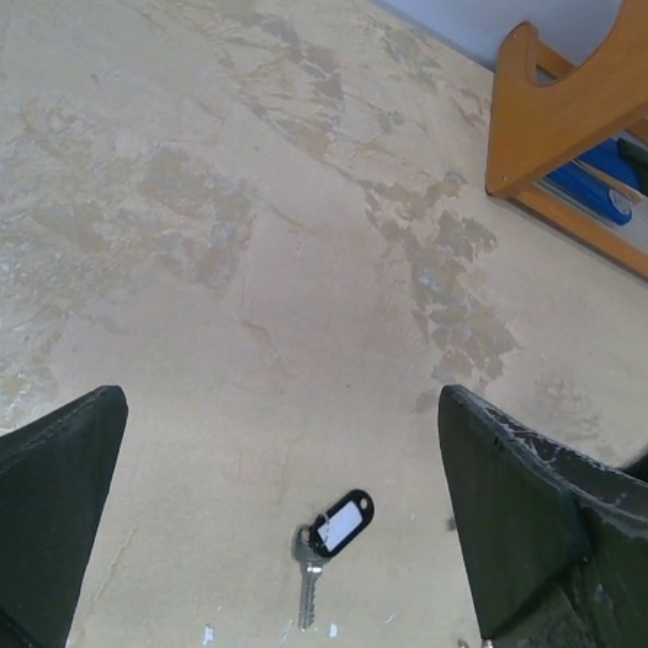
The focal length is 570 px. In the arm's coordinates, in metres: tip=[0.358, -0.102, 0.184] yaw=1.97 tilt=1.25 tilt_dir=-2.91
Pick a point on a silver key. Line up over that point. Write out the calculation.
Silver key: pixel (312, 564)
Going straight down, the gripper lands at: (143, 461)
Offset right in the image ≈ 0.098 m
Offset up in the image ≈ -0.051 m
Image right, in the arm's axes = (cos(yaw), sin(yaw)) = (cos(1.97), sin(1.97)) = (-0.389, 0.921)
Image up, in the arm's axes = (-sin(yaw), cos(yaw)) = (-0.921, -0.389)
Move = offset right · image right + offset up · image up = 0.098 · (-0.389, 0.921) + (-0.051) · (-0.921, -0.389) = (0.009, 0.110) m
Goal = tip + move = (0.358, -0.102) + (0.009, 0.110) = (0.367, 0.008) m
Distance to move = √(0.009² + 0.110²) = 0.110 m
Lined up before moving (within 0.02 m)? 0.110 ≥ 0.02, so no
